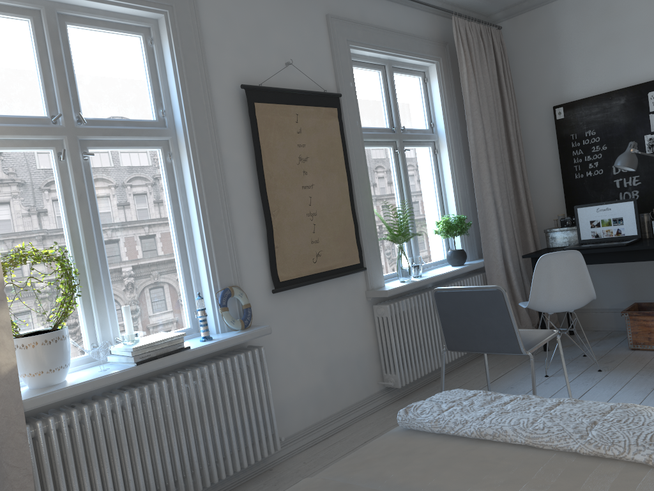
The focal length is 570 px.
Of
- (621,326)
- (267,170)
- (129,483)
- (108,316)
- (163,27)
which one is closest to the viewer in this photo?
(129,483)

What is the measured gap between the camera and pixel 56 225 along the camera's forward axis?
245cm

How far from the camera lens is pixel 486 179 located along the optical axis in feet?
14.5

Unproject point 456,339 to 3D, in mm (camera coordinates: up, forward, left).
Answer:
(-447, 3017, -689)

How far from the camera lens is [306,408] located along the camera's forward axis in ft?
10.6

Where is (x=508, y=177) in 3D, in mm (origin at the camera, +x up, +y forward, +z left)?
(652, 4706, -1505)

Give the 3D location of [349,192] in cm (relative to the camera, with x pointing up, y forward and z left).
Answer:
(40, 358, -14)

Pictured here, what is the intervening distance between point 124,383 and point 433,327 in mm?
2202

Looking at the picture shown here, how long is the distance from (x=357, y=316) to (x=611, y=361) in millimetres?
1798

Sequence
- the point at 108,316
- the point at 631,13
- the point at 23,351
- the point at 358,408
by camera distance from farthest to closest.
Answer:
the point at 631,13
the point at 358,408
the point at 108,316
the point at 23,351

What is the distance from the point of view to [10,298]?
2304mm

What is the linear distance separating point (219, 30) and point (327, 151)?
0.92m

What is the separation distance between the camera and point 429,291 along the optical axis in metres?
3.95

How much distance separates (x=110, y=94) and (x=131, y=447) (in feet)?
5.26

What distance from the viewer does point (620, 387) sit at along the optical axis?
336 cm

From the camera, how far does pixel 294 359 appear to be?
10.5 ft

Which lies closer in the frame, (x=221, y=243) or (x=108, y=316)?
(x=108, y=316)

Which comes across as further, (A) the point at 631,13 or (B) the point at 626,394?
(A) the point at 631,13

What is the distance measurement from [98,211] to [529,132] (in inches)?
149

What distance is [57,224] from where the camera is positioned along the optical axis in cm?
246

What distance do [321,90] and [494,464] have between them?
8.74 feet

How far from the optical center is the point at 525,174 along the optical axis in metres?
4.88

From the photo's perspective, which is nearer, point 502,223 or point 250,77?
point 250,77
